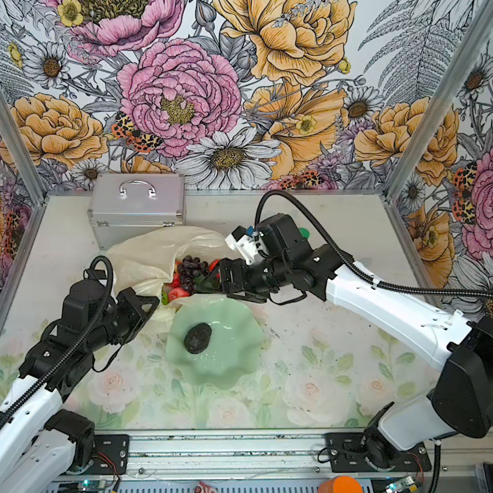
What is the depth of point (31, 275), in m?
1.042
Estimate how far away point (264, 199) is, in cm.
71.0
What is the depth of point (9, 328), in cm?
93.5
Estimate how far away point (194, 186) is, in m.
1.281
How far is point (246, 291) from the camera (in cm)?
68.6
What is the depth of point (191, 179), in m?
1.246
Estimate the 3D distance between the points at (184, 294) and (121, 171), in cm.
51.5
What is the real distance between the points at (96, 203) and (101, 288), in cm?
45.1
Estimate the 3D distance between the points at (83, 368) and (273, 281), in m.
0.351
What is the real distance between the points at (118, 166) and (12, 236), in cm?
38.9
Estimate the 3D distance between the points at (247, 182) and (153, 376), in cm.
70.1
